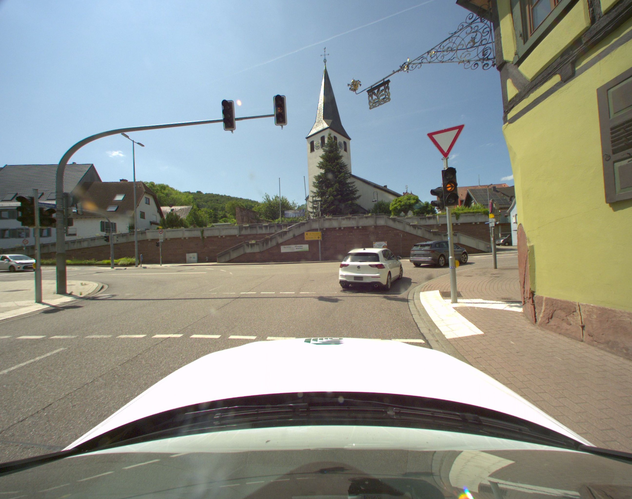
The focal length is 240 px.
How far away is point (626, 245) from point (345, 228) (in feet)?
89.0

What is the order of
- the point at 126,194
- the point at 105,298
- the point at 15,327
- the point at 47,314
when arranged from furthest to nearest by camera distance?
the point at 126,194 → the point at 105,298 → the point at 47,314 → the point at 15,327

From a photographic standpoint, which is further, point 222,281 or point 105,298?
point 222,281

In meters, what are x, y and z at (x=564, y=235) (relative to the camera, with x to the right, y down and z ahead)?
(3.46, -0.17, 3.35)

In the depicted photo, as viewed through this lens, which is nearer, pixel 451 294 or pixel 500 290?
pixel 451 294

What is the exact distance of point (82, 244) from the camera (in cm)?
3195

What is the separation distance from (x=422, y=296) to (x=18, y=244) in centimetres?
5624

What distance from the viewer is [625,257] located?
2.68 metres

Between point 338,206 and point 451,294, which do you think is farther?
point 338,206

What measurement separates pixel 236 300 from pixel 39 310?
17.7 feet

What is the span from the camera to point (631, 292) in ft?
8.67

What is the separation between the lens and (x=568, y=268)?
10.9 ft

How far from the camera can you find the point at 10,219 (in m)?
35.5

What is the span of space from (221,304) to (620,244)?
745 centimetres

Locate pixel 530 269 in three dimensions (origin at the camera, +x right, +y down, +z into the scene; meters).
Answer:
(3.48, 0.35, 3.91)

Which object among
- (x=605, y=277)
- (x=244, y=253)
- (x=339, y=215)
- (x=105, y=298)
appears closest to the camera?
(x=605, y=277)

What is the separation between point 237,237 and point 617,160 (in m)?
33.6

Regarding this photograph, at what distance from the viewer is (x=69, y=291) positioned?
30.4 ft

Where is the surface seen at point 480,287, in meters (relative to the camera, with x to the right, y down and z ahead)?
(4.88, 1.20, 7.20)

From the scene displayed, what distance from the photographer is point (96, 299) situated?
7757 millimetres

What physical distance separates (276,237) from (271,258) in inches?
104

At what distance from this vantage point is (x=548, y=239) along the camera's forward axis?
3.60 metres

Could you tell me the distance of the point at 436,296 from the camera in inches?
267
